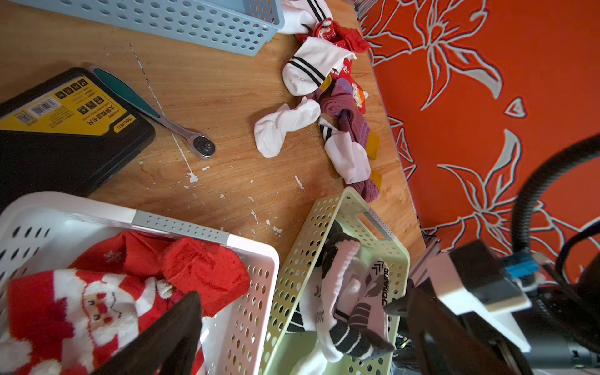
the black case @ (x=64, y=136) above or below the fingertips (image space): above
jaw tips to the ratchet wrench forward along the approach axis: 20.5 cm
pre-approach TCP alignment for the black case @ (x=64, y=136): left: 22.4 cm / up: 3.4 cm
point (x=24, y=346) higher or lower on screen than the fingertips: lower
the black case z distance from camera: 19.6 cm
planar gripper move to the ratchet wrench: left: 17.3 cm / up: 3.1 cm
